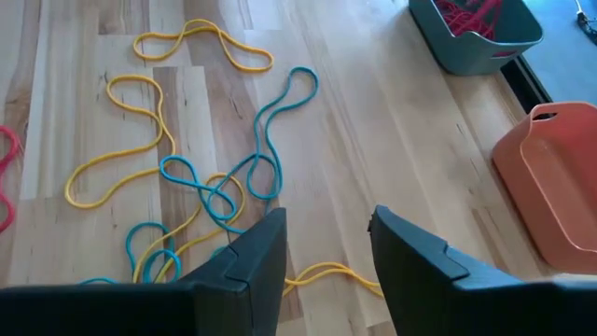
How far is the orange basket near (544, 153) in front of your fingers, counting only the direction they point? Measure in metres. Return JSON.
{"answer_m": 0.216}

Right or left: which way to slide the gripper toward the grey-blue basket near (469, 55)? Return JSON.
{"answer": "right"}

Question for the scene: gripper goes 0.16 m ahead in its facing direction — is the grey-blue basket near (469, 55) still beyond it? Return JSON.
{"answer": true}

